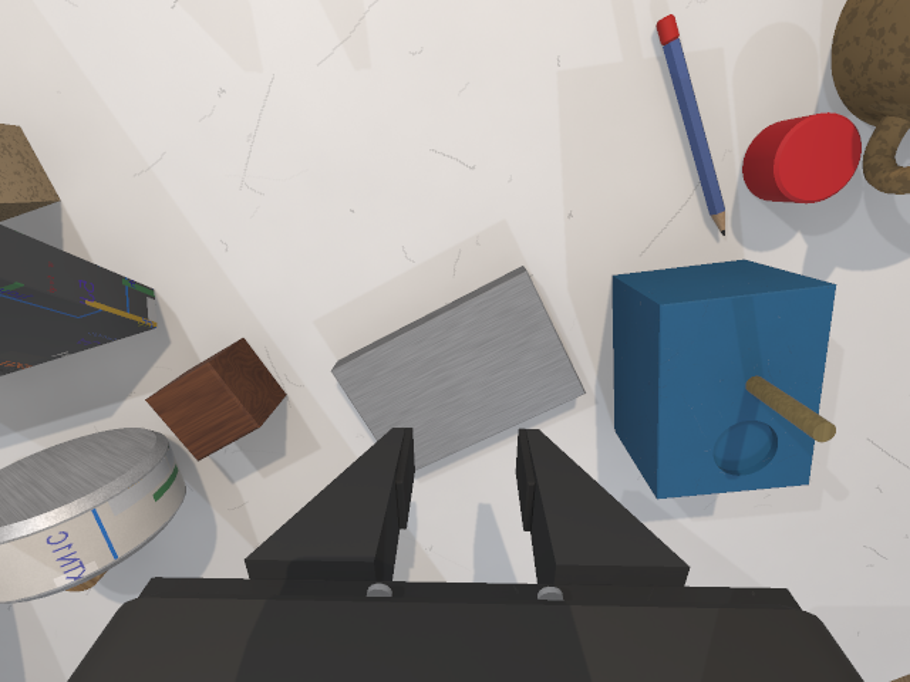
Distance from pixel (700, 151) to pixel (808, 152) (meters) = 0.038
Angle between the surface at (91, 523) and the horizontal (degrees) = 51
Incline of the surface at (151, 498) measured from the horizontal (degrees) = 82
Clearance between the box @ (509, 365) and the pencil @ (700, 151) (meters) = 0.083
